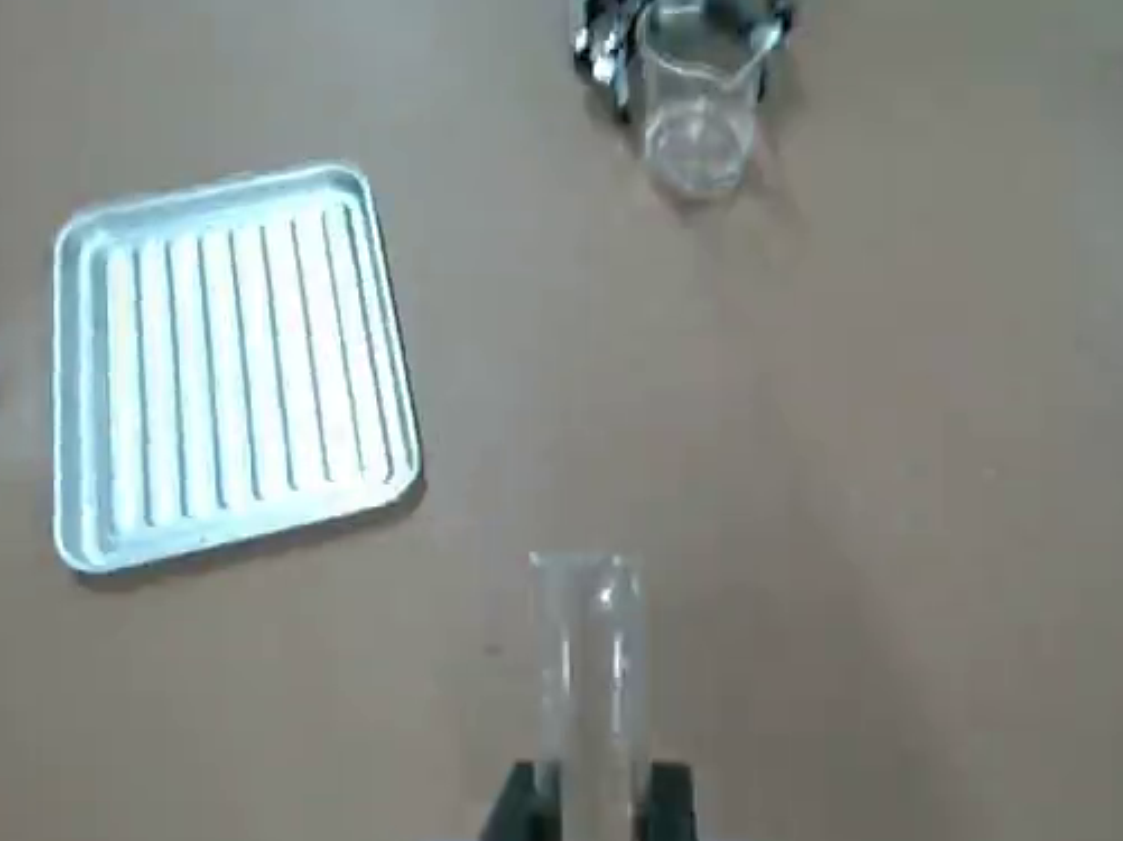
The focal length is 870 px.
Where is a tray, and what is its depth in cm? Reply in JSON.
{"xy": [236, 364], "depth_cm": 51.8}
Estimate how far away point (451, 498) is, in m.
0.490
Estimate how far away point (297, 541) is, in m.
0.477
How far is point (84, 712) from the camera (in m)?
0.439
